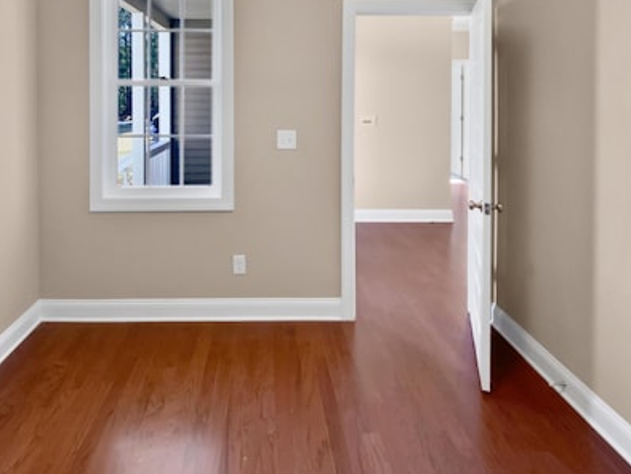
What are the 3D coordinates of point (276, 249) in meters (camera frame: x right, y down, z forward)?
(-0.26, 0.07, 4.07)

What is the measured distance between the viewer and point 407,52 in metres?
7.85

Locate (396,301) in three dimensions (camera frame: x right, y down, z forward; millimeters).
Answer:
(573, 459, 4637)

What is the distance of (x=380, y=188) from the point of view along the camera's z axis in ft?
26.2

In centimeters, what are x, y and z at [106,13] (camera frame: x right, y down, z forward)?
(-131, -139, 375)

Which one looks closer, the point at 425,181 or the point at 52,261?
the point at 52,261

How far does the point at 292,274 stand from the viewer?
13.5 feet

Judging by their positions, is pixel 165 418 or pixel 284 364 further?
pixel 284 364

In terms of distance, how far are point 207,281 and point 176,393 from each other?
1.13 meters

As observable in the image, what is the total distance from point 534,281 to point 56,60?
3.08 m

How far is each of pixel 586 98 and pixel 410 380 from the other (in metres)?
1.58

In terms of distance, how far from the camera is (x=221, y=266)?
4.05 m

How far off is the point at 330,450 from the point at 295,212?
179cm

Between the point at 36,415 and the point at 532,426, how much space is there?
2151mm

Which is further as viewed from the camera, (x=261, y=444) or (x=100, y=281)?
(x=100, y=281)

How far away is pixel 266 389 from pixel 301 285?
112 cm

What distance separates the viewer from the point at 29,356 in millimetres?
3410

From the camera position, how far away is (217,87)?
3.92 m

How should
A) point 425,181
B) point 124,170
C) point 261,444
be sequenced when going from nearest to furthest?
point 261,444
point 124,170
point 425,181

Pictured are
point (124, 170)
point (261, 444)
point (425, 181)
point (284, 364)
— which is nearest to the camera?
point (261, 444)

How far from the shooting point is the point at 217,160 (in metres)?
3.99

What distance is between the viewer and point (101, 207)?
390cm

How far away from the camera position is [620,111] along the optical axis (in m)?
2.57
